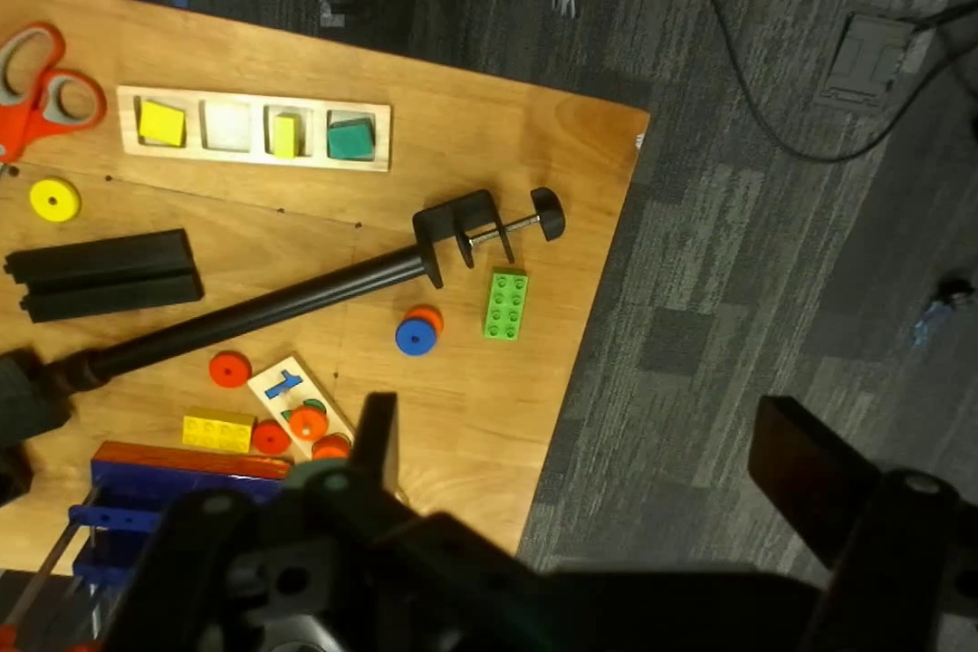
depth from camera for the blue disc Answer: 61.7cm
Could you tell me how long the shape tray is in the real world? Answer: 22.1cm
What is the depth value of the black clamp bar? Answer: 58.9cm
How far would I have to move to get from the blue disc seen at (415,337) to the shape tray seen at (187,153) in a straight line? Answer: 25.0cm
